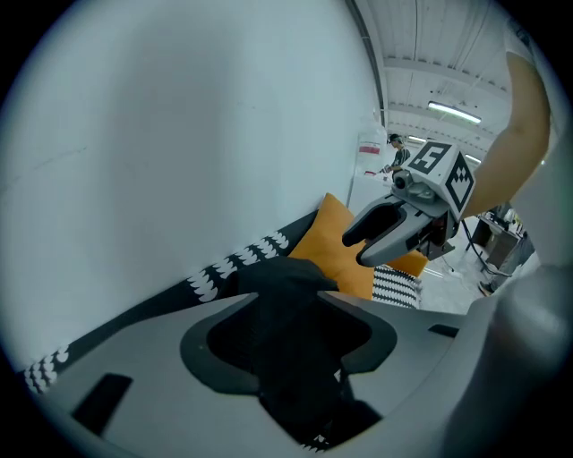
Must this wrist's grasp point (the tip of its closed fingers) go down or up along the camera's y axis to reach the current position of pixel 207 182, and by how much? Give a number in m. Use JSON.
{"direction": "up", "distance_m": 0.147}

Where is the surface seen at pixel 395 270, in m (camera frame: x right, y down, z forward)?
(0.596, 0.232, 0.609)

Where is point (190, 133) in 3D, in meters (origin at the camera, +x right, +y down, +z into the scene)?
(-0.170, -0.168, 0.179)

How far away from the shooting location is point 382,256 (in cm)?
13.0

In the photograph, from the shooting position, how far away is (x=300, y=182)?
0.508 metres

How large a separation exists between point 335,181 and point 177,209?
2.771 ft

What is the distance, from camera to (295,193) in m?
0.501

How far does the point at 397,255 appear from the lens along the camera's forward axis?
123 millimetres

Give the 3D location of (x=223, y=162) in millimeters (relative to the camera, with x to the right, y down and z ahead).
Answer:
(-133, -140, 253)

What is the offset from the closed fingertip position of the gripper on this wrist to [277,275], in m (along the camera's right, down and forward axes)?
(-0.023, 0.018, 0.086)

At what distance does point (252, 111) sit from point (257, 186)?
0.619 ft

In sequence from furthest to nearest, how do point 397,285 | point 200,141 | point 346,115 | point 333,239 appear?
point 346,115 > point 397,285 > point 333,239 > point 200,141

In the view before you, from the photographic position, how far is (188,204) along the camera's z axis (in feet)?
0.731

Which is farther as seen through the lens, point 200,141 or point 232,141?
point 232,141

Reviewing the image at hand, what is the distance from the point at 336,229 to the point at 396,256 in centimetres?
35.9

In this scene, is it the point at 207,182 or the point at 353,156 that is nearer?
the point at 207,182

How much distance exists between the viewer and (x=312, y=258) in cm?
38.0

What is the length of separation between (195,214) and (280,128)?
0.325 meters

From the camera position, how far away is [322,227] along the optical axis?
465 mm

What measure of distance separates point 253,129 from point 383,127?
4.415 feet

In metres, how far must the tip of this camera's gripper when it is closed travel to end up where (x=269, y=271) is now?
0.100

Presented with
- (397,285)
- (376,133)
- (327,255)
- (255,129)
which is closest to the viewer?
(255,129)

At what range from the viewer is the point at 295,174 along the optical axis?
47.0 centimetres

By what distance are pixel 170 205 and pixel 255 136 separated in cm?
24.5

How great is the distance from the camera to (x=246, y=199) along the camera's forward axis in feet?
1.101

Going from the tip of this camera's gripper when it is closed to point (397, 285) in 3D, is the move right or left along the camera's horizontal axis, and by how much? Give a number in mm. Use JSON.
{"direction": "right", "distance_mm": 541}
